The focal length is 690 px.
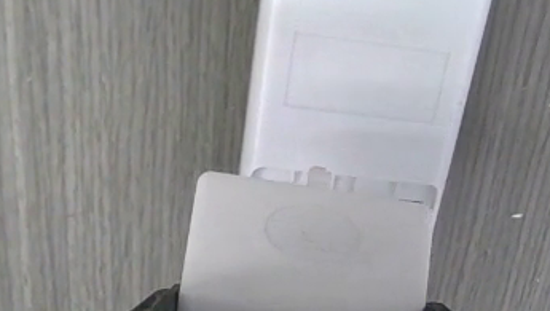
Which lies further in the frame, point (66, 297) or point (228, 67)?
point (66, 297)

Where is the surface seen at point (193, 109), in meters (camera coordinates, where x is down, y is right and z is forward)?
(-0.012, -0.021, 0.187)

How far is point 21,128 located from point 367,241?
10.3 centimetres

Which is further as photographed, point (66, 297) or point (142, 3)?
point (66, 297)

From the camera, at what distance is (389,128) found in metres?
0.17

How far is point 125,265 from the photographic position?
0.665 ft

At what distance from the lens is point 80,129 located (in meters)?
0.19

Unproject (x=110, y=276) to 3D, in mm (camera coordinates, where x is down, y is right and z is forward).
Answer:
(36, -48, 203)

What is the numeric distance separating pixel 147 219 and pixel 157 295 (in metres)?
0.06

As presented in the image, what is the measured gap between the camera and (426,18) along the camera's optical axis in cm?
16.4

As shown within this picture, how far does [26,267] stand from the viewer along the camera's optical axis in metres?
0.20

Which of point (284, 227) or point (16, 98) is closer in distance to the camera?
point (284, 227)

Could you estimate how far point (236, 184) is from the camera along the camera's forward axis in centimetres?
13.4

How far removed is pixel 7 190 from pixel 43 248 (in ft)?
0.06

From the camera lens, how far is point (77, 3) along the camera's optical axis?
0.18m

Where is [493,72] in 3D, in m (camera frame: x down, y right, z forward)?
(-0.022, 0.059, 0.187)

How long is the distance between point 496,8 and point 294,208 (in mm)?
87

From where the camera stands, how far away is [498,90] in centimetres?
18.9

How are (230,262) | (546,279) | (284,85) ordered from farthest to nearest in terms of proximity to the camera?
(546,279) > (284,85) > (230,262)

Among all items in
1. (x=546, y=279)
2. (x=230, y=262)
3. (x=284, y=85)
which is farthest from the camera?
(x=546, y=279)

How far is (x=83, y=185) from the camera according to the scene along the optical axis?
0.19 m

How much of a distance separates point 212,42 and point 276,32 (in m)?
0.02

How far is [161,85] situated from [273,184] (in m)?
0.06
